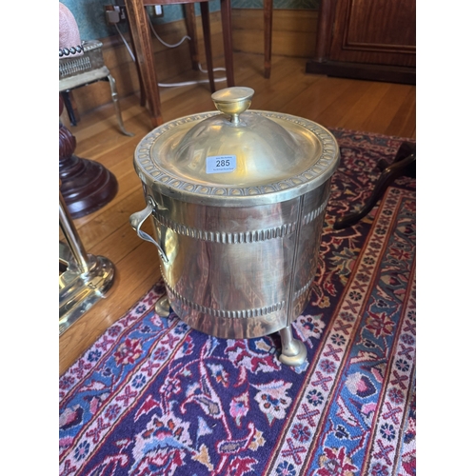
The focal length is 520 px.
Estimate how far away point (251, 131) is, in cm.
86.7
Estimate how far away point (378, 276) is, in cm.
121.7
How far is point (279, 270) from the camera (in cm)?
90.9
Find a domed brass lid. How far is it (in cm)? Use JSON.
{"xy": [237, 154], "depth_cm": 84.6}
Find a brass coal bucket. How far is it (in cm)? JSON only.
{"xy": [237, 215], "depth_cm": 82.2}
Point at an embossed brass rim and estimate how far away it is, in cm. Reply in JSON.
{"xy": [237, 194], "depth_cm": 80.0}
